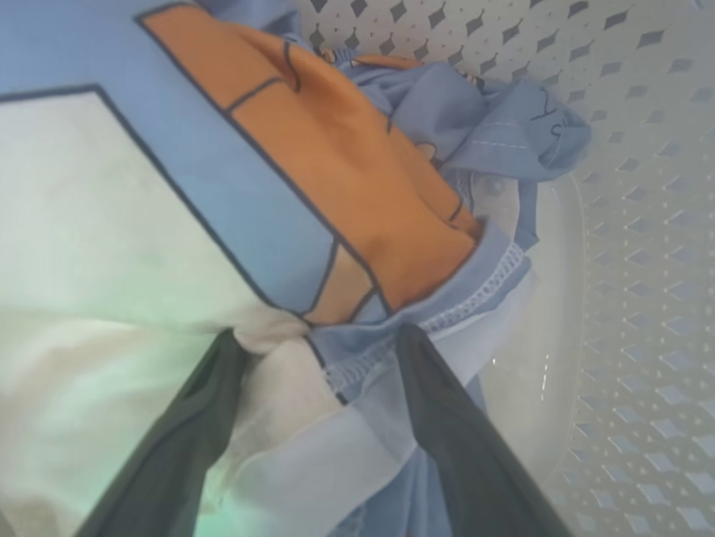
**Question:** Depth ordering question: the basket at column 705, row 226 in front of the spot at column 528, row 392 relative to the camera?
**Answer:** Yes.

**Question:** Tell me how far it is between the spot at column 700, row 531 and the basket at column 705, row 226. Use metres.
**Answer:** 0.089

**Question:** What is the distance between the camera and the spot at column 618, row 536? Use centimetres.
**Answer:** 13.5

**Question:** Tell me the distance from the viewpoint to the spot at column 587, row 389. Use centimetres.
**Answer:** 15.6

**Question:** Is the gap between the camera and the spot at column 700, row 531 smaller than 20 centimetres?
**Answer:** Yes.

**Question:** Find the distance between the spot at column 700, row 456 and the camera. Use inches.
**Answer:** 4.8

